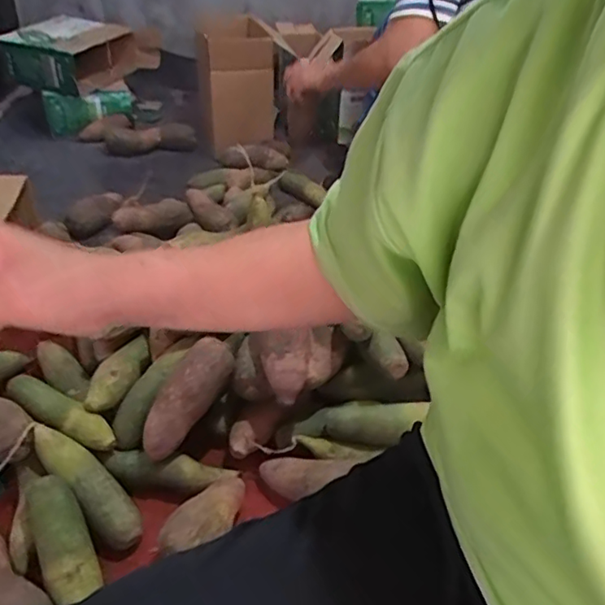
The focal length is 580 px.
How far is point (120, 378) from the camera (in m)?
0.813
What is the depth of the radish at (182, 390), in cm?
79.7
